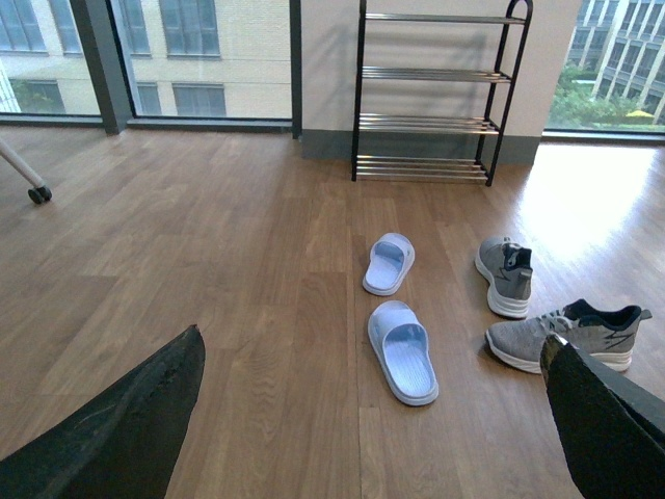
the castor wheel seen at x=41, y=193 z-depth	52.4 inches
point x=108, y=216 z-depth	47.6 inches
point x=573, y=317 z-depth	29.3 inches
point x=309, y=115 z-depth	60.9 inches
